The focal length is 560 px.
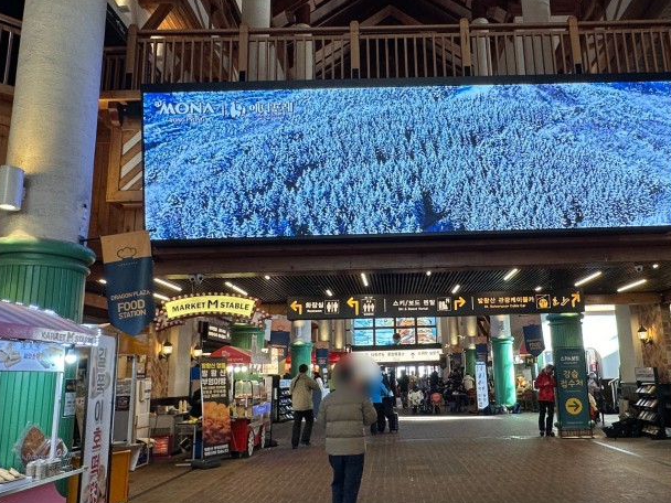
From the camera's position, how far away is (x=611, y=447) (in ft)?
33.8

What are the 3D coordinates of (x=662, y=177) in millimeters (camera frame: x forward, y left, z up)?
(6762, -4162, 950)

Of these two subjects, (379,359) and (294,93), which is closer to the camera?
(294,93)

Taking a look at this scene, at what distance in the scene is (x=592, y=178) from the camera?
693 cm

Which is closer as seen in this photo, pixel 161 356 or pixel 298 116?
pixel 298 116

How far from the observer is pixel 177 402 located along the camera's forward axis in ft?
42.6

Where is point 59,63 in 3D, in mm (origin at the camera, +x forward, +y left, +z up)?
(6348, 2848, 1954)

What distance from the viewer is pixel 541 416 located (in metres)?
12.7

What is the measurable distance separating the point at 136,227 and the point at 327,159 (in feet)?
8.86

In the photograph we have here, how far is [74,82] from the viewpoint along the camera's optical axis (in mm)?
6376

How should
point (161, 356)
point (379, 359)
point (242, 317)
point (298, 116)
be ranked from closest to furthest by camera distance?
point (298, 116) → point (242, 317) → point (161, 356) → point (379, 359)

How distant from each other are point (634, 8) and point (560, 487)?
8.99 m

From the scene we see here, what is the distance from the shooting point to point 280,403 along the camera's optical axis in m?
21.6

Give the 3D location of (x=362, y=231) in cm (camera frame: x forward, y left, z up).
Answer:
(719, -37, 25)

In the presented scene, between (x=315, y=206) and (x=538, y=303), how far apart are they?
5.07 metres

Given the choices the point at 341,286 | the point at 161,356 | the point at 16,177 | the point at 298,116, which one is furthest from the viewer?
the point at 161,356

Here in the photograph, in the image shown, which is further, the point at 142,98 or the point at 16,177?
the point at 142,98

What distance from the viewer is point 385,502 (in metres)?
6.33

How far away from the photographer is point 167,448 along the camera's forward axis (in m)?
11.6

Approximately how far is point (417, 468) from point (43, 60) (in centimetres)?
728

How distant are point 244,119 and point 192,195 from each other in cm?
117

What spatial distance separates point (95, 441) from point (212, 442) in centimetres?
510

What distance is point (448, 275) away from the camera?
33.1 ft
